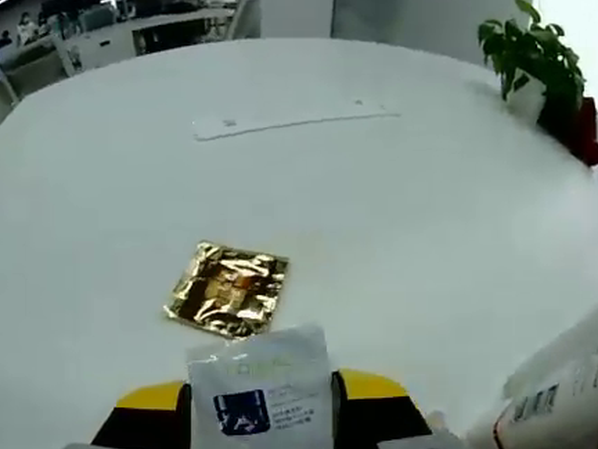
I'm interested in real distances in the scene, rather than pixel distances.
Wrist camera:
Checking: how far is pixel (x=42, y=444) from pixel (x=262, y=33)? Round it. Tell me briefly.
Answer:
Roughly 278 cm in a straight line.
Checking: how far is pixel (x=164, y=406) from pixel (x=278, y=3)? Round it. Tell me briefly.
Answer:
Roughly 279 cm in a straight line.
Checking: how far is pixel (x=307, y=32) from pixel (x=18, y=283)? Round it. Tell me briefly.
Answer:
Roughly 290 cm in a straight line.
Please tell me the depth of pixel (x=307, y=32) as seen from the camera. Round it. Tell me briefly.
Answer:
Its depth is about 234 cm.
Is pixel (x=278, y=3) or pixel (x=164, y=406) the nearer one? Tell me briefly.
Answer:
Closer: pixel (x=164, y=406)
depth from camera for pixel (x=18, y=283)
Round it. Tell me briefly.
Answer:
It's about 15 cm away.
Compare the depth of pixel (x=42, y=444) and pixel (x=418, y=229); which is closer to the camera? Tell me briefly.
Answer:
Pretty sure it's pixel (x=42, y=444).
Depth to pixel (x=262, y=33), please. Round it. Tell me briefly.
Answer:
I'd say 219 cm.
